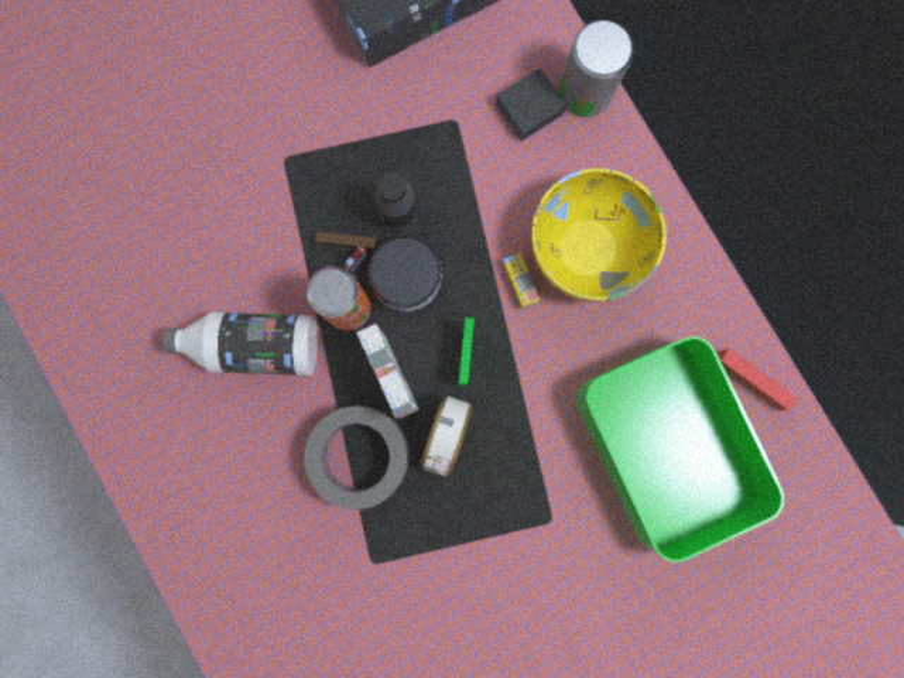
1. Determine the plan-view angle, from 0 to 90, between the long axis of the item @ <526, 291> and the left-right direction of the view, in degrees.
68
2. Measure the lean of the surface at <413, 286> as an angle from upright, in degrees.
90
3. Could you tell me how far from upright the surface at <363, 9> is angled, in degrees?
90
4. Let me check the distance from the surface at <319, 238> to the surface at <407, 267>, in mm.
113
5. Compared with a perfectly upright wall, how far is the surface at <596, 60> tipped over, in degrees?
90
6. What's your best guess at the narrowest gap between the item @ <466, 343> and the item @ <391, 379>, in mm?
54
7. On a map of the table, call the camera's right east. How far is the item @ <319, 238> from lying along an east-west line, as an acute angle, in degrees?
6
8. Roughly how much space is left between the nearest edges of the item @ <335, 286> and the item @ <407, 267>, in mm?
9
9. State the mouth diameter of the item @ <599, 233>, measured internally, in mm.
141
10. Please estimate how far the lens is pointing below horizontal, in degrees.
84
